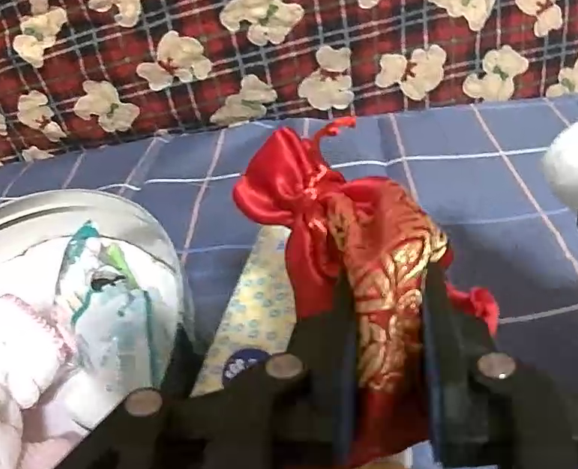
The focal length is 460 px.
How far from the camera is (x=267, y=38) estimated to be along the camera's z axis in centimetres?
41.2

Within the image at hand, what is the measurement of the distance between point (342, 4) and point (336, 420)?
0.40 m

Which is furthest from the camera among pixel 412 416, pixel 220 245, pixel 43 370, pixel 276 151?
pixel 220 245

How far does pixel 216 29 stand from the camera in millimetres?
404

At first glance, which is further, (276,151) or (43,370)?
(43,370)

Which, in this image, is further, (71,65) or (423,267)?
(71,65)

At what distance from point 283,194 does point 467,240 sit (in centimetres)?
19.5

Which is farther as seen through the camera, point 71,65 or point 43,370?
point 71,65

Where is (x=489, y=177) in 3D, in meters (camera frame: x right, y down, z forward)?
(0.163, -0.045, 0.347)

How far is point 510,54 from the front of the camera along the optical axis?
1.380 feet

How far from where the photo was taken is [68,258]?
24.0 centimetres

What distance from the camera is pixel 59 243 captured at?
33.2cm

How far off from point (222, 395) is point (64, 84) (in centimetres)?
46.9

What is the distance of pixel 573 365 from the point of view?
20.5 centimetres

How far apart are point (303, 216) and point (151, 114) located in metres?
0.39

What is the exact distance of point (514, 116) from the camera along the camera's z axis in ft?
1.37

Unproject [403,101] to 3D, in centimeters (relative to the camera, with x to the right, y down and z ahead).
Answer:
(12.2, -14.3, 46.6)

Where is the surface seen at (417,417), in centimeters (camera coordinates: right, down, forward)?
(2.6, 4.2, 9.4)

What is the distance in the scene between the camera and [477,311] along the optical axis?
0.349 feet

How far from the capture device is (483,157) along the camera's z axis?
36.9cm

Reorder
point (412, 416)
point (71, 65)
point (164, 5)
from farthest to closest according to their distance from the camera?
1. point (71, 65)
2. point (164, 5)
3. point (412, 416)

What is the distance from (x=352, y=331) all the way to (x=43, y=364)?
0.656 feet

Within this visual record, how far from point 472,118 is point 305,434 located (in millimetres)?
426
